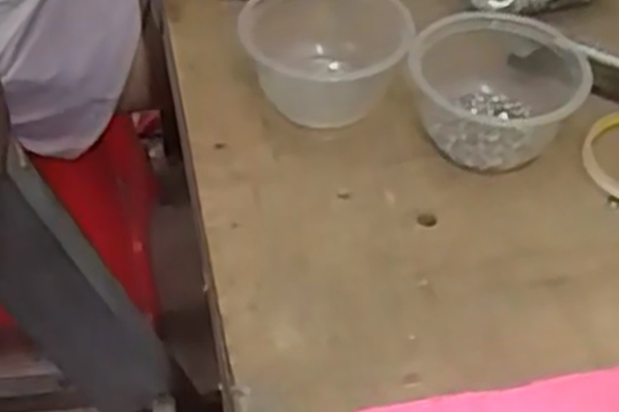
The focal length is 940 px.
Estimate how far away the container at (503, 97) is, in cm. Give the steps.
Edges: (409, 75), (593, 75)
Physical size ≈ 12.6 cm
Size in pixels = 593 − 409 = 184 px
Depth = focal length × physical size ÷ size in pixels = 940 × 12.6 ÷ 184 = 64.4 cm
